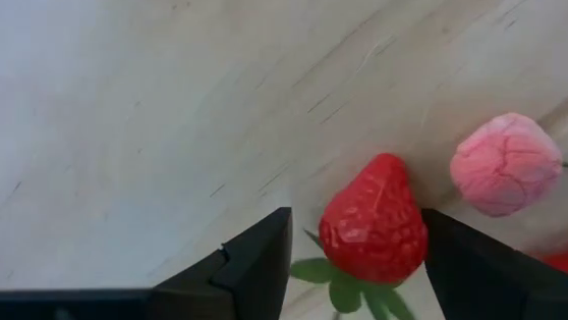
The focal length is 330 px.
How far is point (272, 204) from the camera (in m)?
0.12
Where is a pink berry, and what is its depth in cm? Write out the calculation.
Pixel: (505, 165)
Edge pixels: (464, 199), (545, 133)
Apparent size = √((545 − 464)² + (199 − 133)²) = 104 px
Real size ≈ 2.8 cm
Distance from the camera = focal length × real size ÷ apparent size = 330 × 2.8 ÷ 104 = 8.9 cm
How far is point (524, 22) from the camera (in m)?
0.09
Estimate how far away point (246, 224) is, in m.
0.13
